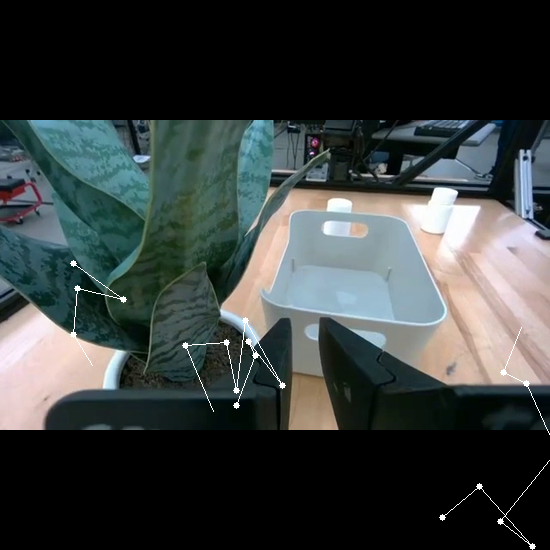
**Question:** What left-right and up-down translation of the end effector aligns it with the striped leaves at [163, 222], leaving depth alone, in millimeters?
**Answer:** left by 40 millimetres, up by 44 millimetres

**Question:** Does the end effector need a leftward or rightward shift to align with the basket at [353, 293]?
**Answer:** right

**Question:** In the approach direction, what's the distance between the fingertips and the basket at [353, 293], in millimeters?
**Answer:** 216 millimetres

